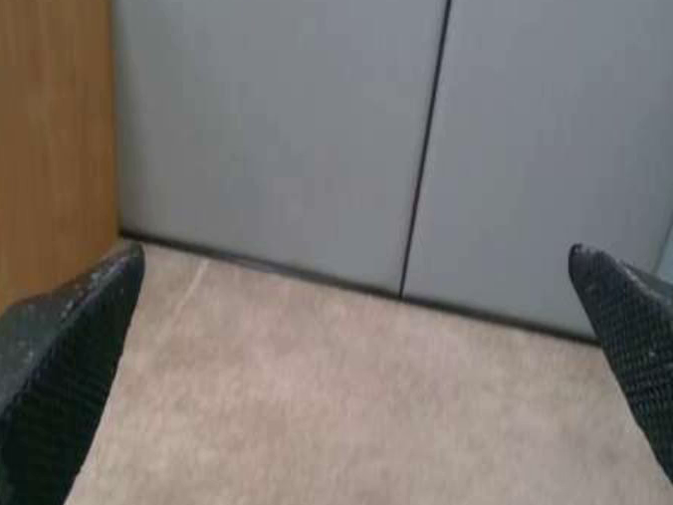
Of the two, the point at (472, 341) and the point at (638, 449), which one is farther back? the point at (472, 341)
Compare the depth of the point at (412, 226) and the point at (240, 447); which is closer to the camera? the point at (240, 447)
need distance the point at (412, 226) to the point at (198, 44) 41.2cm
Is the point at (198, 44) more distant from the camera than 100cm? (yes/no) no
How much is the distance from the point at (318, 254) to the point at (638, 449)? 52.1cm
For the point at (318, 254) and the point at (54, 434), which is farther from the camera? the point at (318, 254)
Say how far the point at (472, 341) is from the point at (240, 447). 40.3cm
